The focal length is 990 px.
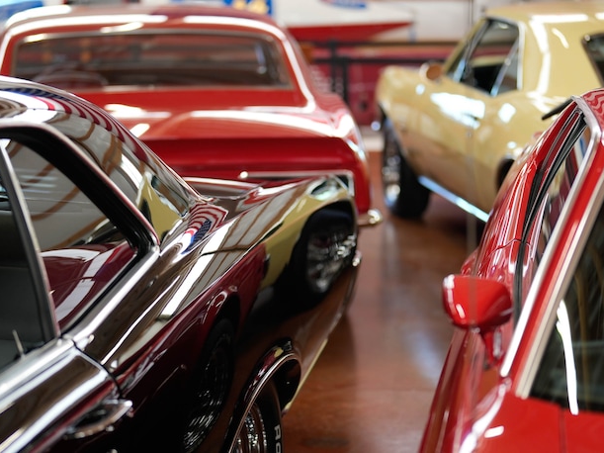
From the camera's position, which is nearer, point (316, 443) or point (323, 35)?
point (316, 443)

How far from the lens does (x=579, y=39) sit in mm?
4546

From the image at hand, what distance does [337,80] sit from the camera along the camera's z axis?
1096 centimetres

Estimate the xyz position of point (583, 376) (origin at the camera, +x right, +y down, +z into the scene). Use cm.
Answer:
(49, 26, 173)

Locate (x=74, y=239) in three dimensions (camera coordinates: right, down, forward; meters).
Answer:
(-0.47, 0.03, 2.04)

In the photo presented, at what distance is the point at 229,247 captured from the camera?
7.41 feet

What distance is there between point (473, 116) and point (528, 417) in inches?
134

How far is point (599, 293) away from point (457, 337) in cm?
50

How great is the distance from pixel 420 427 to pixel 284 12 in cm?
906

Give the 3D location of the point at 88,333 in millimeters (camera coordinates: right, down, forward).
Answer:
(-370, 186, 1714)

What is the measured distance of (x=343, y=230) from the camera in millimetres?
3185

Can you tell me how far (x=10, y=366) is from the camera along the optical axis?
1596 millimetres

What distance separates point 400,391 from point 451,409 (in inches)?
77.9

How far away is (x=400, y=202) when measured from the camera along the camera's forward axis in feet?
21.4

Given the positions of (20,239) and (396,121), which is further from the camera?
(396,121)

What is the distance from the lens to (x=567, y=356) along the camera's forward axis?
1759 mm

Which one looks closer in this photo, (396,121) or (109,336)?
(109,336)

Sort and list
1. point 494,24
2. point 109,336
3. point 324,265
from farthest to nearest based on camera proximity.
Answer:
point 494,24, point 324,265, point 109,336

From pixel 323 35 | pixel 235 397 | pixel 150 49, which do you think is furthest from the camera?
pixel 323 35

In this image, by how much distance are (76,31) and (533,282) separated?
3.52 m

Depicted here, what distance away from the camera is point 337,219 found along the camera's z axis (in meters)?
3.13

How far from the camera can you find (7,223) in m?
1.92

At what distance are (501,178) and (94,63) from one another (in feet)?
7.30
